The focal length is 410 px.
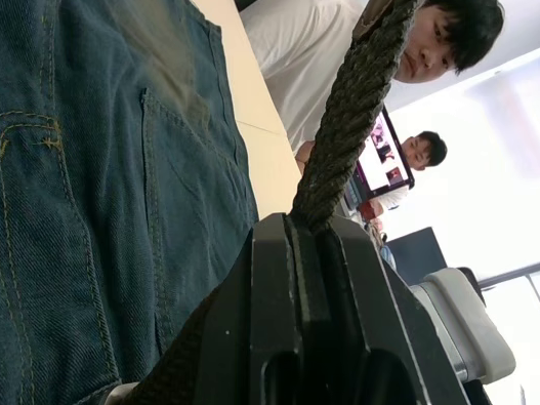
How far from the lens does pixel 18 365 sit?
144 mm

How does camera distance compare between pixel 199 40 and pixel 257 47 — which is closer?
pixel 199 40

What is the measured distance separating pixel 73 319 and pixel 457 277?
0.154 meters

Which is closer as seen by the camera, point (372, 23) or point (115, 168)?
point (372, 23)

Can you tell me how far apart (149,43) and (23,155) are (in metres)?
0.216

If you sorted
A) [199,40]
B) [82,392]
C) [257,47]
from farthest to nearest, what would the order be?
[257,47] > [199,40] > [82,392]

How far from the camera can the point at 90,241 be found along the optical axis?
0.631 feet

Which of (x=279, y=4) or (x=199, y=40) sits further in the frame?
(x=279, y=4)

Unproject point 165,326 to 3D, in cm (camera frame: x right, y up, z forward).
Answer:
(-5.9, -7.0, 22.8)

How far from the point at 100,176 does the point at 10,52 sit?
0.233ft

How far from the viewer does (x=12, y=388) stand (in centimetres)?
13.8

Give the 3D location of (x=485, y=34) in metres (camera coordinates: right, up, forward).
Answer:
(0.469, 0.366, 0.870)

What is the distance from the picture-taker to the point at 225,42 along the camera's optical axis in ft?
2.047

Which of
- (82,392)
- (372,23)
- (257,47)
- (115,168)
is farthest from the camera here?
(257,47)

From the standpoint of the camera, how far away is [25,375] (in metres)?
0.143

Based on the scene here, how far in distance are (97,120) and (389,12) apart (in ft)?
0.623

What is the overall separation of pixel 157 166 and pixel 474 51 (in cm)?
86.0

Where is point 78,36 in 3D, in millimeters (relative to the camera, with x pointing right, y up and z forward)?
(-114, 99, 245)

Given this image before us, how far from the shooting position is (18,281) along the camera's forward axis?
0.158 metres

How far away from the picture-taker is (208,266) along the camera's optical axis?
29.7 cm

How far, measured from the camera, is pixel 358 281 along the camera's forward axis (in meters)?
0.065

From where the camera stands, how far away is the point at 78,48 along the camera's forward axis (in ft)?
0.788

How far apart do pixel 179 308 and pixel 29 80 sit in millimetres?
145
